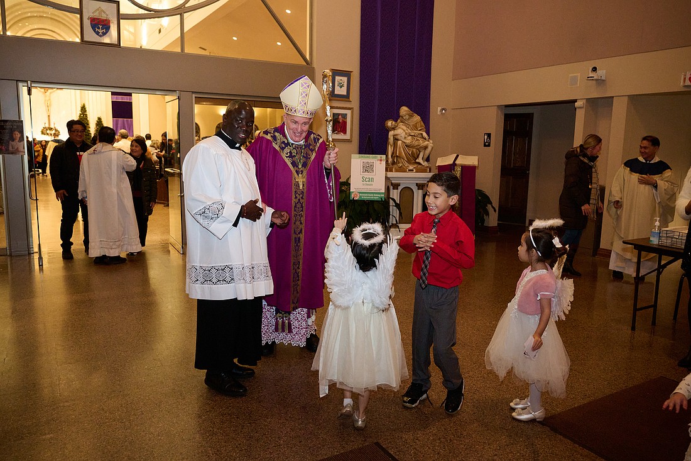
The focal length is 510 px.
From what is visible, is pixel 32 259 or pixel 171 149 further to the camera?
pixel 171 149

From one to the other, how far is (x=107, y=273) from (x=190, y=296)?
3.54m

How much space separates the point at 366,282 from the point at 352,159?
4260 millimetres

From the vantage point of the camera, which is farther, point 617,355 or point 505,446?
point 617,355

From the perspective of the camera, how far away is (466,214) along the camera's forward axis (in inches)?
321

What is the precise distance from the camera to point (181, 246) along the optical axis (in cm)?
730

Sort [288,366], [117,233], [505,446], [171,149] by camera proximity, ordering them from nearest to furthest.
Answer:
[505,446] → [288,366] → [117,233] → [171,149]

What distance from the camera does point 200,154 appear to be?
2.80 m

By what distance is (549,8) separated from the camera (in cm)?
806

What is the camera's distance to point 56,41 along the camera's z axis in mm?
6453

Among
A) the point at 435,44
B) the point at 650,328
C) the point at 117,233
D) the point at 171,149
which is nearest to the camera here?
the point at 650,328

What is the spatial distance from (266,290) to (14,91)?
5440 millimetres

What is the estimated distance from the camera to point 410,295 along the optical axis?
5133mm

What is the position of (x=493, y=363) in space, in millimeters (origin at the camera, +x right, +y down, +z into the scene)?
(795, 712, 2746)

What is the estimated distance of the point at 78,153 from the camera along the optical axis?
22.6ft

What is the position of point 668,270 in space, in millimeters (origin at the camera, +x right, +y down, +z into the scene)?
(4235, 520, 6711)

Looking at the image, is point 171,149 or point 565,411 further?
point 171,149

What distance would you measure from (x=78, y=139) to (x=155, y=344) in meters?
3.93

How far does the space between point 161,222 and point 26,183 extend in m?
3.58

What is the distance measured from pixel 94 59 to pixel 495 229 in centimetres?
705

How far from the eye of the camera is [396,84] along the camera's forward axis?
9.41 meters

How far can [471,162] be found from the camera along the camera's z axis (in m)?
8.26

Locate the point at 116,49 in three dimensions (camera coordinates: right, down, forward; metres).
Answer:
(-3.05, -2.40, 6.82)
